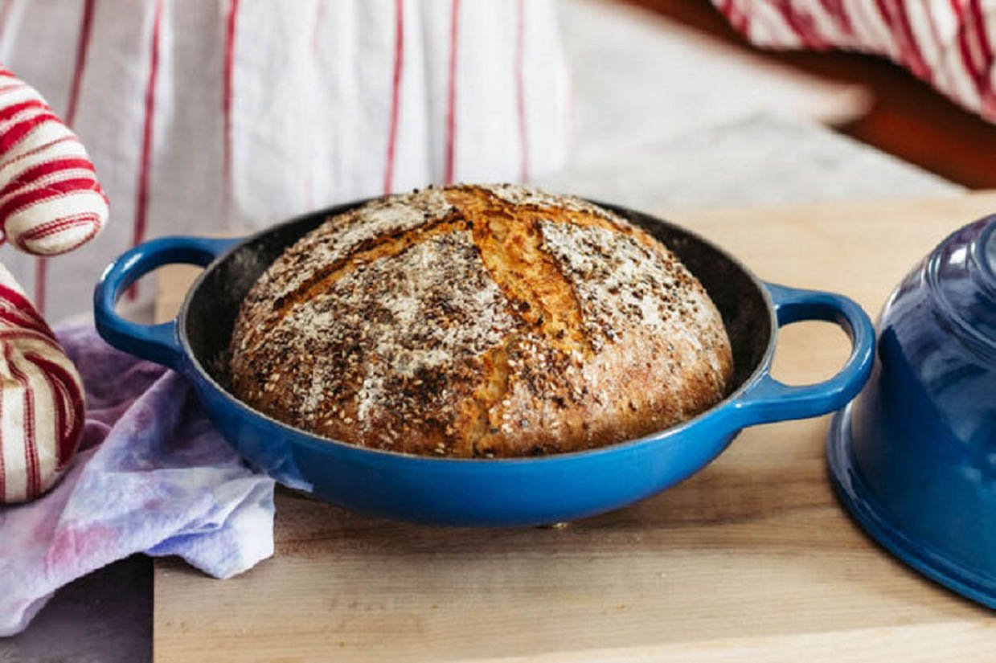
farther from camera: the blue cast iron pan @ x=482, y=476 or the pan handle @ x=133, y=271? pan handle
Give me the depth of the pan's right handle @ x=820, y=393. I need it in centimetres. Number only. 72.9
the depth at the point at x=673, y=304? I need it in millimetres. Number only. 763
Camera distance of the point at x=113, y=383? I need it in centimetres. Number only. 86.2
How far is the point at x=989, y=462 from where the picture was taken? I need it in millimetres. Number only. 715
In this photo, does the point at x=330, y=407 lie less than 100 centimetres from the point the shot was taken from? Yes
